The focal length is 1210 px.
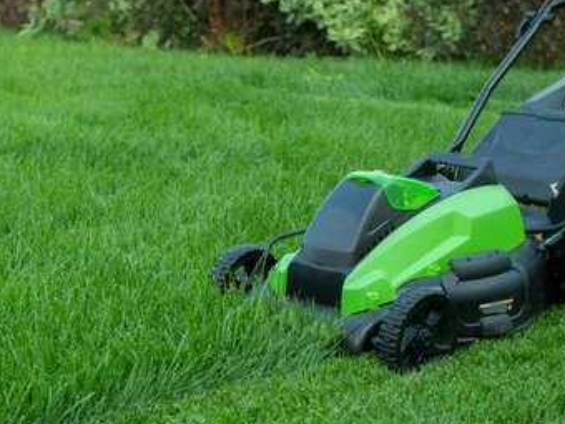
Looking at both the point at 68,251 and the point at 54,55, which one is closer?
the point at 68,251

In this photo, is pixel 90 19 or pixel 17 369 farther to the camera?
pixel 90 19

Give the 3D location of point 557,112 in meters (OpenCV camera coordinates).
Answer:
(0.90, -0.33, 3.97)

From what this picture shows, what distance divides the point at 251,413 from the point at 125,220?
5.44ft

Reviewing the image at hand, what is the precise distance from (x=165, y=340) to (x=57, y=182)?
1927 mm

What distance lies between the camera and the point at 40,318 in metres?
3.19

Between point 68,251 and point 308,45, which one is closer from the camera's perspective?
point 68,251

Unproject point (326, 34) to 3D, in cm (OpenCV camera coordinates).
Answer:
(34, -139, 945)

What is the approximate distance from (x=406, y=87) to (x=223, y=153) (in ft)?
7.65

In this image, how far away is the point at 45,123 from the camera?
6.08m

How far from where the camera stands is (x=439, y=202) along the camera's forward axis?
3.40m

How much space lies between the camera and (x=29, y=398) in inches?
112

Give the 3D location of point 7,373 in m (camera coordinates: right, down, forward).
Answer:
(-0.66, 0.39, 2.89)

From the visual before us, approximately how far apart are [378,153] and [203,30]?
15.8 ft

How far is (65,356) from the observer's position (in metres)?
3.00

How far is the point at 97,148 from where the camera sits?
557cm

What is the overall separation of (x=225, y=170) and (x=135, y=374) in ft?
7.60

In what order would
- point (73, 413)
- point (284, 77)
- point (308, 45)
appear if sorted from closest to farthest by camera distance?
point (73, 413) → point (284, 77) → point (308, 45)

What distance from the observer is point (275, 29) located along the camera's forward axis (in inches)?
387

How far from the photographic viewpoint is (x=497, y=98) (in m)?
7.09

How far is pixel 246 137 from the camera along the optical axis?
5800 millimetres

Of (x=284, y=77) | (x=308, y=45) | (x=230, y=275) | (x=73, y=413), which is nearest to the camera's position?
(x=73, y=413)

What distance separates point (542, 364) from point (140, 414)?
1.06 m
